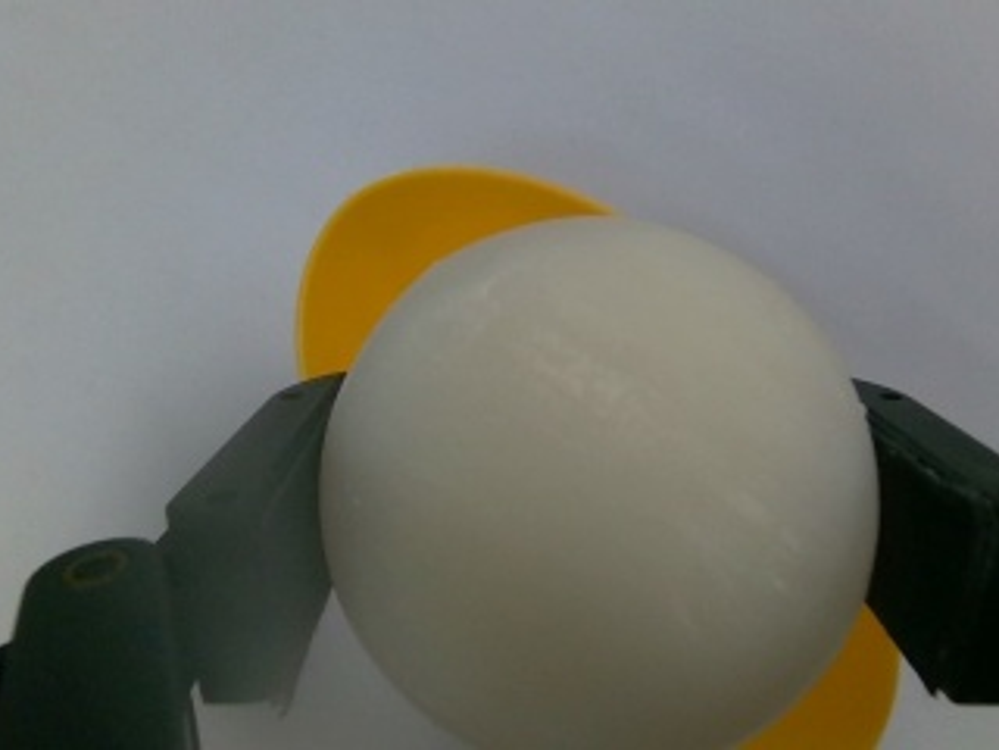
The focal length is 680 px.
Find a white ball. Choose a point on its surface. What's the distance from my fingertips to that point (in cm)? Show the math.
Where the fingertips would meet: pixel (577, 414), depth ≈ 11.2 cm
White ball: pixel (600, 492), depth ≈ 6.7 cm
Ahead = object depth - fingertip depth = 6.7 - 11.2 = -4.5 cm
Right of the fingertips ≈ -0.1 cm
Down from the fingertips ≈ 0.5 cm
Straight-line distance = sqrt(ahead^2 + right^2 + down^2) = sqrt((-4.5)^2 + (-0.1)^2 + 0.5^2) = 4.5 cm
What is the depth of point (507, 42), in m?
0.192
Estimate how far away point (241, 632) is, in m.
0.067
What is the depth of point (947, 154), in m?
0.177
